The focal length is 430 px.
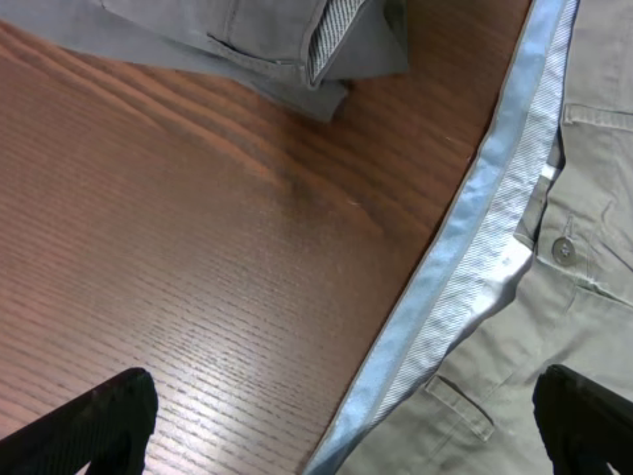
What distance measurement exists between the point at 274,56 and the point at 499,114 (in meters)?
0.14

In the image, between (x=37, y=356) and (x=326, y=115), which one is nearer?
(x=326, y=115)

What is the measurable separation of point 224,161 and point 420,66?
12.7cm

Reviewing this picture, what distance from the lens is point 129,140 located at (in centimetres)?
24.3

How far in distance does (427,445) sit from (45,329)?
228mm

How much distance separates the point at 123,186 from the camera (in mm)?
243

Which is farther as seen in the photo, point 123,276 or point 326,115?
point 123,276

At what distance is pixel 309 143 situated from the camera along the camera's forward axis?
24.7 cm

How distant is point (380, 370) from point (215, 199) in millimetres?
137

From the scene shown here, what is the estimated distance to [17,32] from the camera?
0.24m

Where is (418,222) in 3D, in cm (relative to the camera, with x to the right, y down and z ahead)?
(6.1, -0.9, 25.1)

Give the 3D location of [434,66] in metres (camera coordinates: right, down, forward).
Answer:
(0.070, -0.102, 0.250)

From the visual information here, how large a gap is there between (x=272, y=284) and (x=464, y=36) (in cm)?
18.7

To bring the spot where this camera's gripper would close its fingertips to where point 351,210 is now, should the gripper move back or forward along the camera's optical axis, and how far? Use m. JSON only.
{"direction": "forward", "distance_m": 0.154}

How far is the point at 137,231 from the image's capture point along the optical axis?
0.801 feet

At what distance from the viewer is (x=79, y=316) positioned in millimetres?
243

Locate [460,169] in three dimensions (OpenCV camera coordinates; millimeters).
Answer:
(87, -41, 252)

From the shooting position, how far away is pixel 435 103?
250 mm

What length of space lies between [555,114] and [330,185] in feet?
0.48

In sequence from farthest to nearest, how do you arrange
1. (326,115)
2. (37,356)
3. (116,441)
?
(37,356)
(326,115)
(116,441)

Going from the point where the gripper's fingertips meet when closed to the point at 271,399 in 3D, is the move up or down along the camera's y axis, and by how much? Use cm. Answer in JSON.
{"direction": "down", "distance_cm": 5.9}

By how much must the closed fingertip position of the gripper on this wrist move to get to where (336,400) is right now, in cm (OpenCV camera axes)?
(0.6, 6.2, 15.5)

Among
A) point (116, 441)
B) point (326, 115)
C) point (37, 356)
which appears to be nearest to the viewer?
point (116, 441)

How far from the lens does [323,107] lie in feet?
0.71

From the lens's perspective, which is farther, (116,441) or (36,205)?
(36,205)

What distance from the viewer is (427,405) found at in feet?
0.83

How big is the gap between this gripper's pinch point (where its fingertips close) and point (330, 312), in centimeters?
15.5
